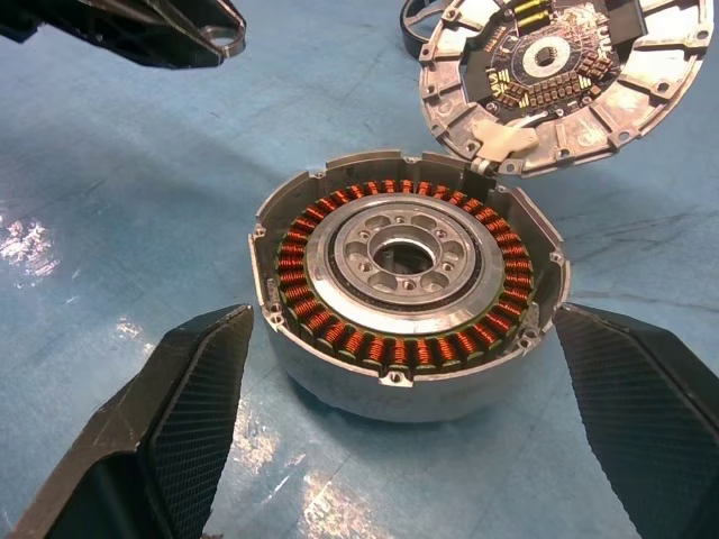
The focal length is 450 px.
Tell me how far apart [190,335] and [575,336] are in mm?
78

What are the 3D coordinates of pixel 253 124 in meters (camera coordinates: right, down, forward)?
(-0.055, -0.081, 0.246)

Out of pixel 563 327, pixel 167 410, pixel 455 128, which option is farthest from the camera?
pixel 455 128

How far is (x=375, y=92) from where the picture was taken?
26.7 centimetres

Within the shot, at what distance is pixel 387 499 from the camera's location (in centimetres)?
12.0

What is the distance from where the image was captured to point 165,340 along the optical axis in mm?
77

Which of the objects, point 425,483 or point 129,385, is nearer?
point 129,385

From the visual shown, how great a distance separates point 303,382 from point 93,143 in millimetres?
194

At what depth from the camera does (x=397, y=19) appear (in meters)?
0.341

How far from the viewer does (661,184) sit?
0.676 feet

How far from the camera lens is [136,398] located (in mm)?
64

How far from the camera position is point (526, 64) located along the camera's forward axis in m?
0.165

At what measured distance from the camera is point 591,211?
195 millimetres

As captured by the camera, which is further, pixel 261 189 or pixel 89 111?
pixel 89 111

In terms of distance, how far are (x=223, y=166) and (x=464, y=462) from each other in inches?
6.74

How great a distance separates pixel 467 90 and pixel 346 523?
0.156m

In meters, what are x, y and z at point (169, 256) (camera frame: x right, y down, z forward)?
(-0.075, -0.005, 0.181)

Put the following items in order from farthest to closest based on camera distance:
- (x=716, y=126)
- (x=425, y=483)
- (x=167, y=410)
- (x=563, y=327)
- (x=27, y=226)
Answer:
(x=716, y=126) → (x=27, y=226) → (x=425, y=483) → (x=563, y=327) → (x=167, y=410)

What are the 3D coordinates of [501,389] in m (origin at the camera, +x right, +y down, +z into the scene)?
(0.040, 0.033, 0.120)

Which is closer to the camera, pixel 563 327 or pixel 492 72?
pixel 563 327

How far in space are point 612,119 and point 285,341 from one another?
4.95 inches

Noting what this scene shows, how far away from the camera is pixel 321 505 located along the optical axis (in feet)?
0.393

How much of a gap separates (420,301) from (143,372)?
0.252ft
